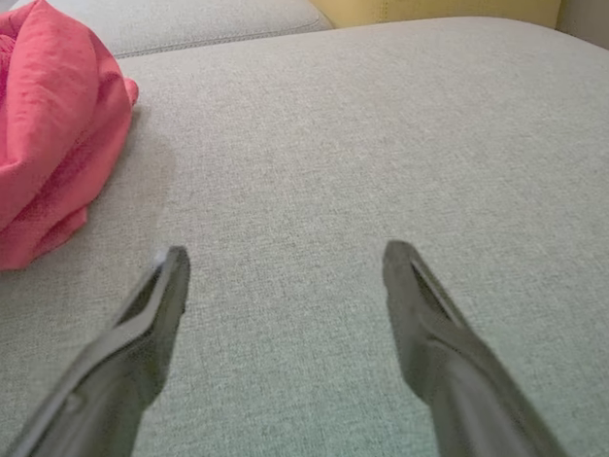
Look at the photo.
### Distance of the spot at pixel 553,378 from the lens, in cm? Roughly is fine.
About 19 cm.

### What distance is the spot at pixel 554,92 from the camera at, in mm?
353 mm or so.

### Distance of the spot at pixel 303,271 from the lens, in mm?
It's about 223 mm away.

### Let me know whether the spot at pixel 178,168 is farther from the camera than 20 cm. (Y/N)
Y

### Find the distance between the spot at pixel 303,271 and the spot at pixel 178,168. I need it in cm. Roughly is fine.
11 cm or so.

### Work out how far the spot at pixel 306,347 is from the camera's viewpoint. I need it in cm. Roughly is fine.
It's 20 cm away.

